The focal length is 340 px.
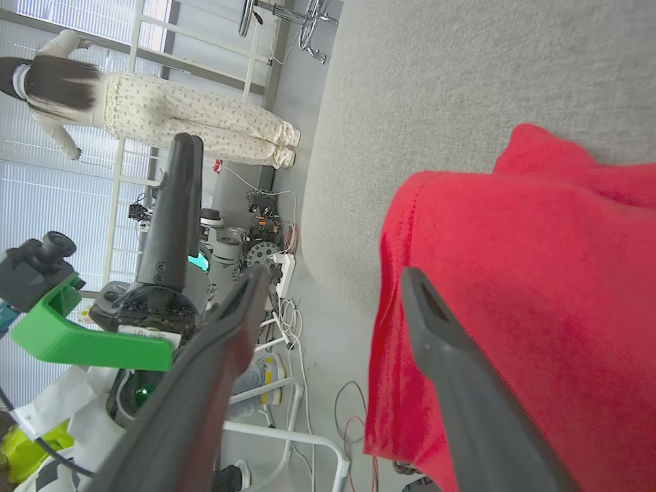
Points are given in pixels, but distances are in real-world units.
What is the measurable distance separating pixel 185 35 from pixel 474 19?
265.9cm

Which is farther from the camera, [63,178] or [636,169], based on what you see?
[63,178]

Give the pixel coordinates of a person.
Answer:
(158,115)

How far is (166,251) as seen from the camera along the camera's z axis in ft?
0.620

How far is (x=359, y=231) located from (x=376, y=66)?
14.6 cm

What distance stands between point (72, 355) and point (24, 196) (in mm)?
2728

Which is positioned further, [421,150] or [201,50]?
[201,50]

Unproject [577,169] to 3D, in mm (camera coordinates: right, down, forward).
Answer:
(92, -28, 123)

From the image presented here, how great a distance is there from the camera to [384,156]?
0.268 m

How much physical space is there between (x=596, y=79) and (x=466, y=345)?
120 mm

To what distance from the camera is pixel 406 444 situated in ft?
0.532

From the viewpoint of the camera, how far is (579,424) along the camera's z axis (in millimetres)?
112

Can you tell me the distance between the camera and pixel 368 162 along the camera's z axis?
293 mm

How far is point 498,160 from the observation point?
0.160 m

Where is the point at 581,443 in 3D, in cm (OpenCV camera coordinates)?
(8.6, 6.7, 11.2)

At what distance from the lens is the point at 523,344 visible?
0.411ft

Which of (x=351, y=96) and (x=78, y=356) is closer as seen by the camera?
(x=78, y=356)

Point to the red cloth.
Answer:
(569, 308)

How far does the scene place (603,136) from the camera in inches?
4.75
